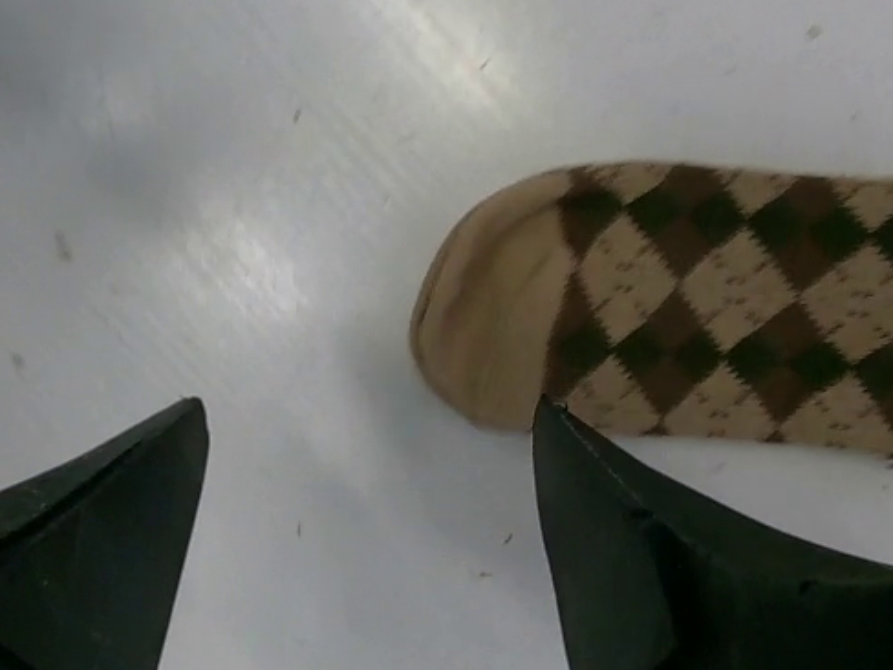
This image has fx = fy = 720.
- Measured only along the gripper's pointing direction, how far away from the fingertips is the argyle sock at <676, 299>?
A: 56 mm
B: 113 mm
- A
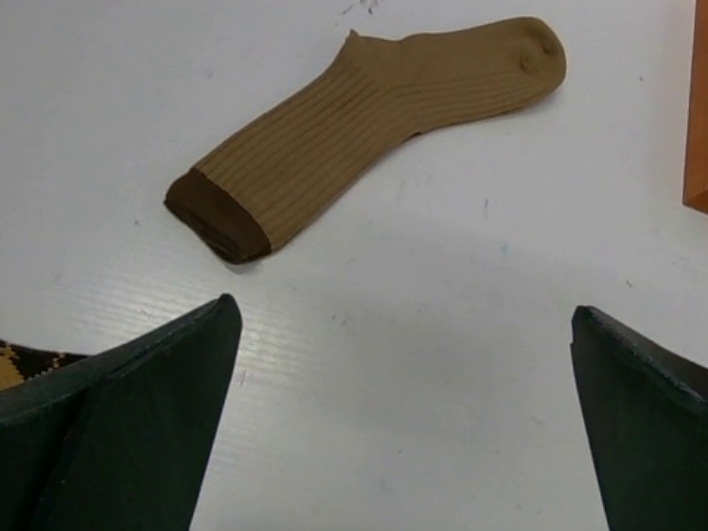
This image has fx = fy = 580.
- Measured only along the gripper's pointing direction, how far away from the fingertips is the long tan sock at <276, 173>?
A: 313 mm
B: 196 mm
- B
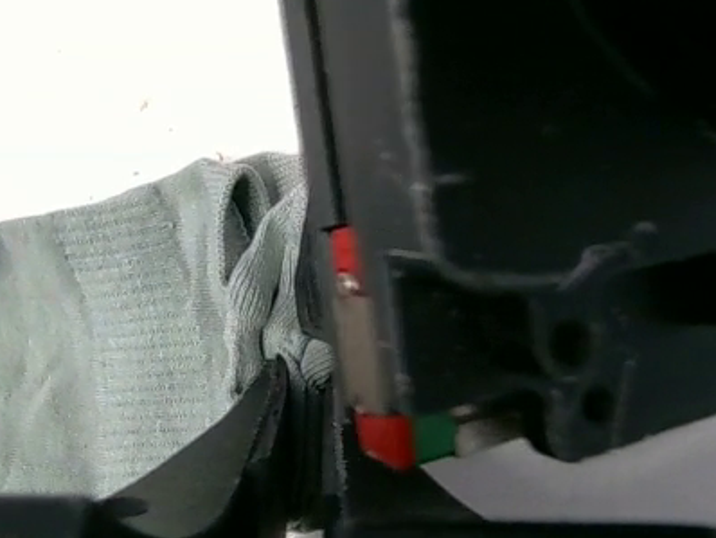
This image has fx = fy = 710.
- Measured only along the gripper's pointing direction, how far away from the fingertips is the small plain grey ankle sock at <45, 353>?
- 8 mm
